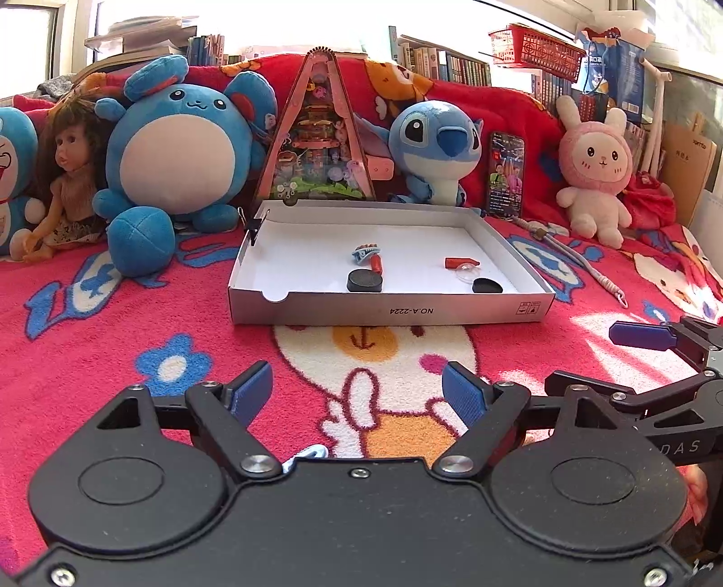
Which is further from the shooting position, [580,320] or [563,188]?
[563,188]

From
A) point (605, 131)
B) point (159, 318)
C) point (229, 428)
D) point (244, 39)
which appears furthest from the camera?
point (244, 39)

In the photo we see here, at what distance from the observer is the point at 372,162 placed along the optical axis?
47.3cm

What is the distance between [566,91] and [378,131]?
0.48m

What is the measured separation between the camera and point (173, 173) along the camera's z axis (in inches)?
13.33

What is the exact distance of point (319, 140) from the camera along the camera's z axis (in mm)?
427

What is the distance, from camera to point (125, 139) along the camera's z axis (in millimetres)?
302

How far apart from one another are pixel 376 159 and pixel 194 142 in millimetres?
258

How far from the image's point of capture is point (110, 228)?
0.916 feet

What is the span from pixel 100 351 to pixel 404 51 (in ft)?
2.13

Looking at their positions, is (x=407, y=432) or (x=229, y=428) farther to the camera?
(x=407, y=432)

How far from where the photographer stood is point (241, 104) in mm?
388

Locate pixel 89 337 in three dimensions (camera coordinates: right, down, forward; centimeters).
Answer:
(-23.5, 4.6, 22.2)

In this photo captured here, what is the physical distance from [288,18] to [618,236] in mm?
821

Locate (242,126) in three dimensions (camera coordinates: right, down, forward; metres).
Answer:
(-0.154, -0.208, 0.391)

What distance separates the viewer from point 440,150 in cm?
43.5

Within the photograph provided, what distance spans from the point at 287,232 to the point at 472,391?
0.36 metres

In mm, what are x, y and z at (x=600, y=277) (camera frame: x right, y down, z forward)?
(347, -9, 396)

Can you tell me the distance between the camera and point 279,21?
1.841 ft

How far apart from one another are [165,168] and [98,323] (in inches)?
7.64

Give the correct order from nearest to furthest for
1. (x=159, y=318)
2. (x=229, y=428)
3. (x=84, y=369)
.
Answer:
(x=229, y=428), (x=84, y=369), (x=159, y=318)

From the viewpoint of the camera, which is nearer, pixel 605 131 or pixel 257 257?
pixel 257 257

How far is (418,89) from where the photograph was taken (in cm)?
50.5
